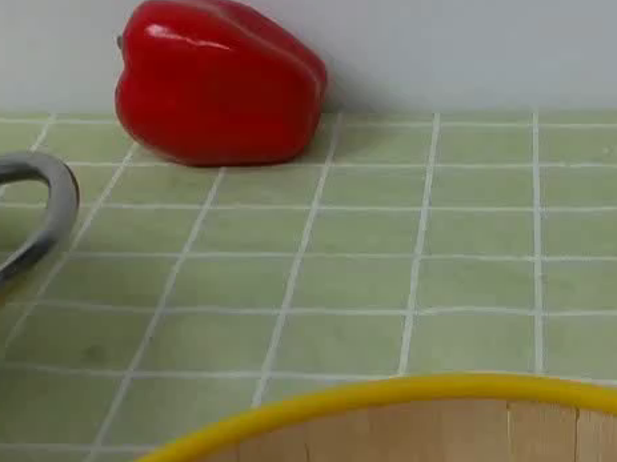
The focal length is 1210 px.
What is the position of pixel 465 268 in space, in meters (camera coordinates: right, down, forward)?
(0.061, 0.014, 0.465)

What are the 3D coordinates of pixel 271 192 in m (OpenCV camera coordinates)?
(-0.016, -0.017, 0.531)

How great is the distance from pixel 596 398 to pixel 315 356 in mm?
144

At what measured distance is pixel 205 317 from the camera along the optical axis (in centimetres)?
45.1

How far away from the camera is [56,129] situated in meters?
0.606

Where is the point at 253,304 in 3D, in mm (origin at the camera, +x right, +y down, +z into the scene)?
(-20, 28, 456)

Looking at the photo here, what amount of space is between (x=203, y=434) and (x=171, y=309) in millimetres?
161

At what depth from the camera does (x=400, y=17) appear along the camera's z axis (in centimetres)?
57.5

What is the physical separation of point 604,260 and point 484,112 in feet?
0.481

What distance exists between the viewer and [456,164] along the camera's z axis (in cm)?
54.0

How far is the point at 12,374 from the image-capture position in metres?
0.432

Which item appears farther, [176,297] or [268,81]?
[268,81]

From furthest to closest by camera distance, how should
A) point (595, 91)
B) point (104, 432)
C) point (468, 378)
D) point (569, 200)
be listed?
1. point (595, 91)
2. point (569, 200)
3. point (104, 432)
4. point (468, 378)

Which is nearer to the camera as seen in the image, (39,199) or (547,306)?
(547,306)

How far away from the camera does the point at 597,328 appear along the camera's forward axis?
423mm

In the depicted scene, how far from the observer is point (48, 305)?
0.469m

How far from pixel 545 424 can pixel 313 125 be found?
27.7 centimetres

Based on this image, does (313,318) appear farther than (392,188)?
No

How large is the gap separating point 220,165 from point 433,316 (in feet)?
0.518

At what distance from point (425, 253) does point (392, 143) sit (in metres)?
0.100

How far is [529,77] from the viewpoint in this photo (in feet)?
1.907

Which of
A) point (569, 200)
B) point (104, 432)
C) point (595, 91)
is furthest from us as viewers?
point (595, 91)

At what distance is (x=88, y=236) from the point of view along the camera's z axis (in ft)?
1.678
